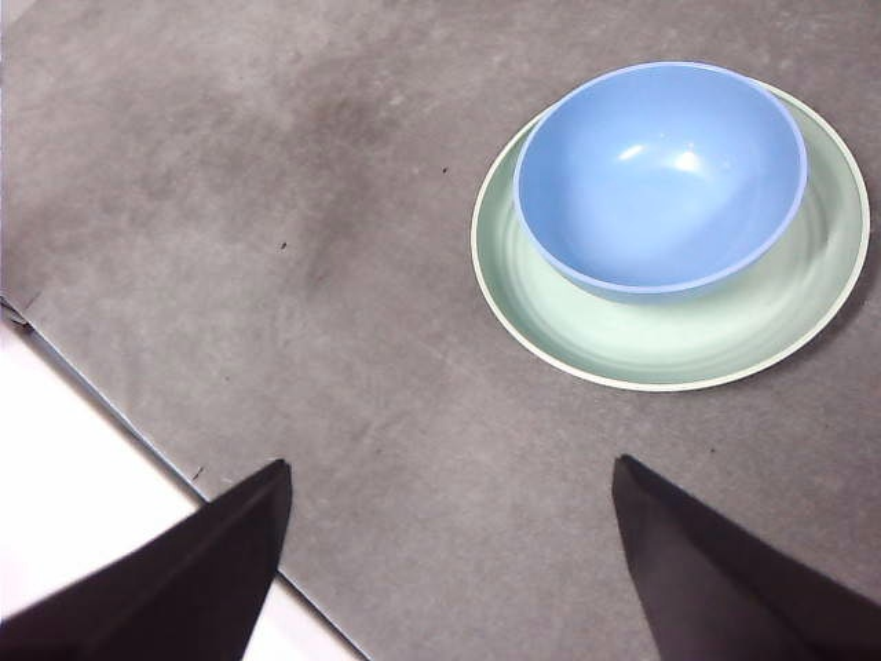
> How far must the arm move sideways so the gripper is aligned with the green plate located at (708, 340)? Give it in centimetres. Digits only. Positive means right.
13.2
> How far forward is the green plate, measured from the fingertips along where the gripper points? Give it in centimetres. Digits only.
19.3
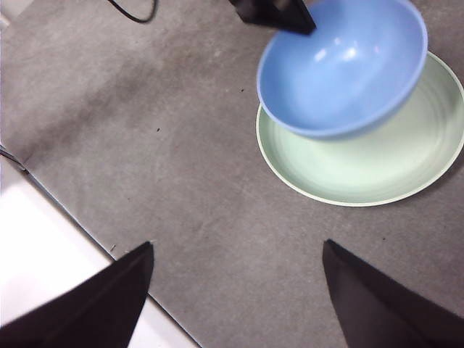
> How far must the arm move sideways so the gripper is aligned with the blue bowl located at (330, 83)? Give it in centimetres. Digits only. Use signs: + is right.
8.9
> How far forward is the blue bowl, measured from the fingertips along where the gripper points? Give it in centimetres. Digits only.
21.9
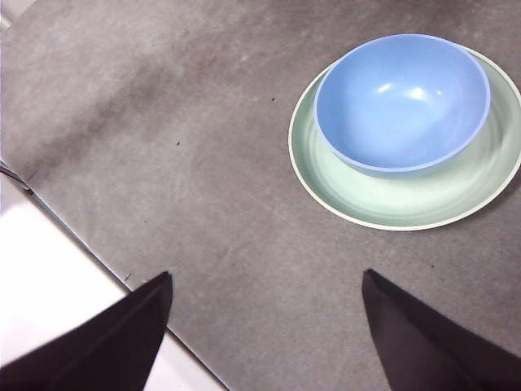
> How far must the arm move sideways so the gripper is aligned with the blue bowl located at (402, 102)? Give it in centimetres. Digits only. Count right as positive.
13.4
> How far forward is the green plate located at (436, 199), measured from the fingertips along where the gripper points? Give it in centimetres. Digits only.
19.0
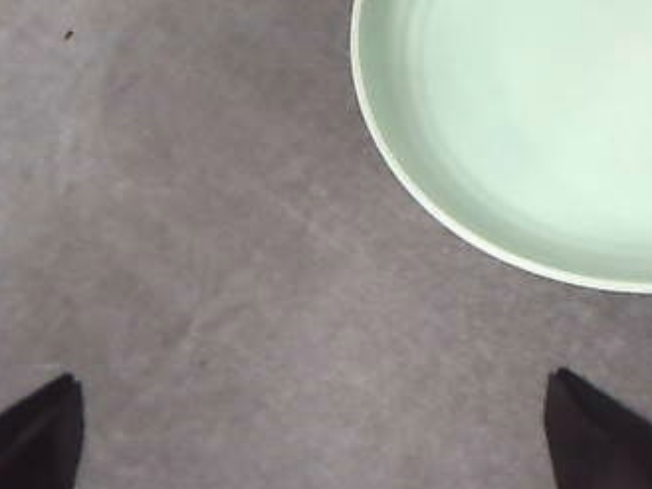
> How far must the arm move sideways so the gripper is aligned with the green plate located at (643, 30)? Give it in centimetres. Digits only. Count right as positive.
11.7
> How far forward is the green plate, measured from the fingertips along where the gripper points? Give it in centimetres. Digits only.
21.3
